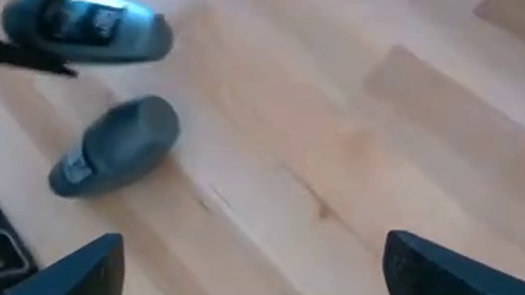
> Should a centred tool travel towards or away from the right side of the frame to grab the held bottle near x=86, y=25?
Away from
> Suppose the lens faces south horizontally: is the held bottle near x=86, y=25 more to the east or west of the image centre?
East
